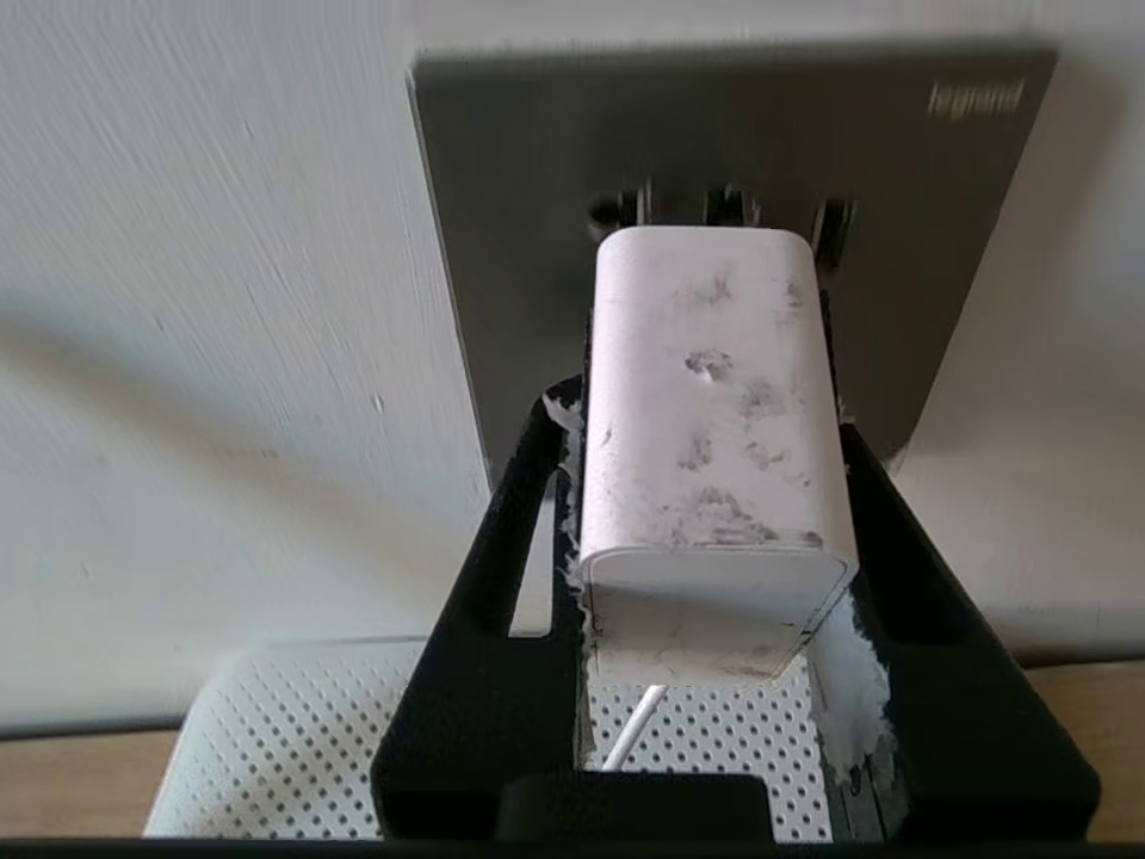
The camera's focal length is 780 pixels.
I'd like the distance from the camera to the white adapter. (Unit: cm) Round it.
9cm.

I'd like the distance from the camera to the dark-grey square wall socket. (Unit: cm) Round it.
11cm.

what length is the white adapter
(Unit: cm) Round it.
6cm.

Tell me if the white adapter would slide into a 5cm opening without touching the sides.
Yep.

